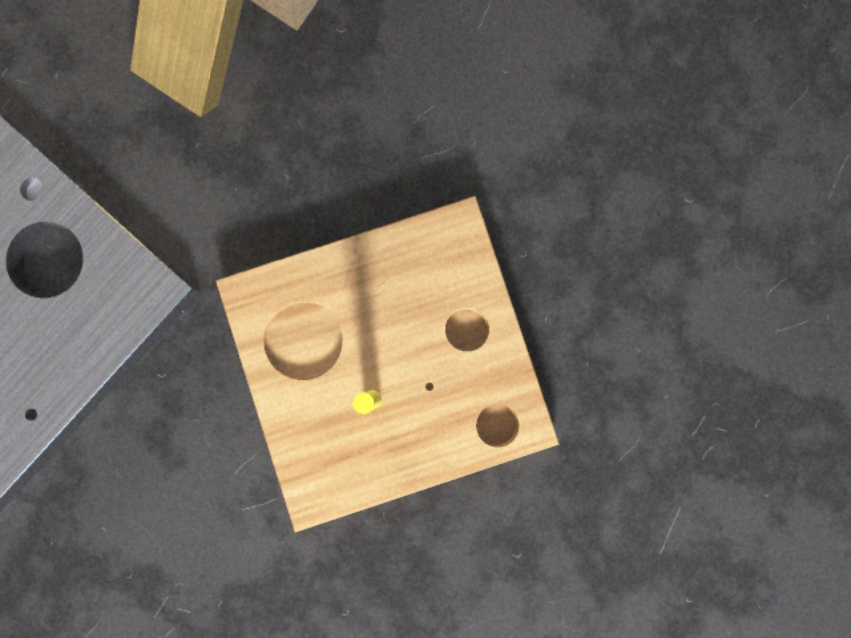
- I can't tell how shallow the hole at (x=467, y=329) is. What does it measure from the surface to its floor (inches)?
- Approx. 0.5 in
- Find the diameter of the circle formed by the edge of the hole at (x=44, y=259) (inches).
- Approx. 1.5 in
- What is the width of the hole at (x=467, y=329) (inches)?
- Approx. 0.8 in
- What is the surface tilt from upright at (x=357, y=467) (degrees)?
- Approx. 90°
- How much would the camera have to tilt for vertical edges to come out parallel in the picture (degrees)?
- Approx. 86°
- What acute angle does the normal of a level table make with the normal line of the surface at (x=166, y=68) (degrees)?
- Approx. 49°
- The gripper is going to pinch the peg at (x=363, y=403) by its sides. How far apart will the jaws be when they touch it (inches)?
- Approx. 0.3 in
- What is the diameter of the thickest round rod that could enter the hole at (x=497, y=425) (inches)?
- Approx. 0.8 in
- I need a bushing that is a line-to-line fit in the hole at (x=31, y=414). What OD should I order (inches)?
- Approx. 0.2 in
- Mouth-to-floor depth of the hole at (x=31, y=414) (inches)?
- Approx. 0.4 in
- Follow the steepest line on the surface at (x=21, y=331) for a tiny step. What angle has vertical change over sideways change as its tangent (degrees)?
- Approx. 0°
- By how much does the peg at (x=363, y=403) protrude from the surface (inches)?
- Approx. 2.3 in
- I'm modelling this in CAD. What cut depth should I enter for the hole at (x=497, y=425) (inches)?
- Approx. 0.6 in
